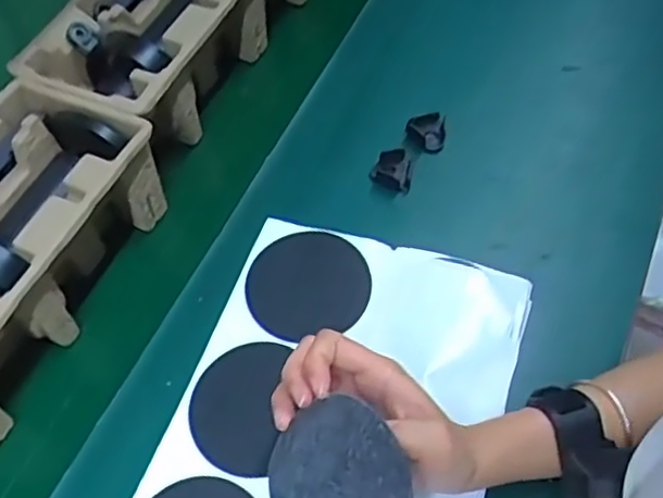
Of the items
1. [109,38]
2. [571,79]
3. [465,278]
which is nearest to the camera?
[465,278]

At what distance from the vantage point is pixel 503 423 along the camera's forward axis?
0.429 m

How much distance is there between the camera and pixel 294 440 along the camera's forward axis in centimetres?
39.4

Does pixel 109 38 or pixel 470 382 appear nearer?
pixel 470 382

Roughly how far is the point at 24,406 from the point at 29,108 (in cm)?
25.8

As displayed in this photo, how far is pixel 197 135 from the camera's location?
2.234ft

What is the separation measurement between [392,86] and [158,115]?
34.0cm

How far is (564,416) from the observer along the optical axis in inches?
17.06

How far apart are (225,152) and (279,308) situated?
0.256 meters

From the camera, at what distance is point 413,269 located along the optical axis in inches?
21.02

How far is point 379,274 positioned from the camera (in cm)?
53.3

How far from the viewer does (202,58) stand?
0.661 metres

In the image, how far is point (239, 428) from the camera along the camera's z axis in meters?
0.470

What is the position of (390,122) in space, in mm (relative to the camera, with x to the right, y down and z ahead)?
(76, -163, 889)

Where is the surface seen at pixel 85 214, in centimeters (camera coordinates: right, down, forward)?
(-18.6, -2.6, 52.2)

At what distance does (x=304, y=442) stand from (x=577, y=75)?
1.702 ft

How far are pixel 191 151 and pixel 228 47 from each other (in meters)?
0.119

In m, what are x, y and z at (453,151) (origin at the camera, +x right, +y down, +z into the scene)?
(0.114, -0.090, 0.641)

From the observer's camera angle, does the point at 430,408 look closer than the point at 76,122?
Yes

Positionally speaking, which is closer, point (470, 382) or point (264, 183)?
point (470, 382)

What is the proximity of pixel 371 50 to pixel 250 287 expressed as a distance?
378 mm

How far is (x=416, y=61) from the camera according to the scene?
84.8cm

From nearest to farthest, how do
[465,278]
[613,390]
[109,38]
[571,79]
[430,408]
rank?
1. [430,408]
2. [613,390]
3. [465,278]
4. [109,38]
5. [571,79]
